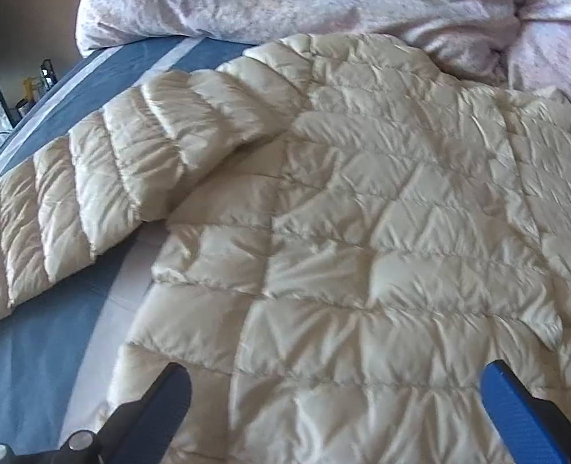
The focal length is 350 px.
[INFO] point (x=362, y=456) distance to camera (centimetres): 14
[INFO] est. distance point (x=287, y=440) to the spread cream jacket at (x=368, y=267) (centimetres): 11
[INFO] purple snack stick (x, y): no purple snack stick in this image
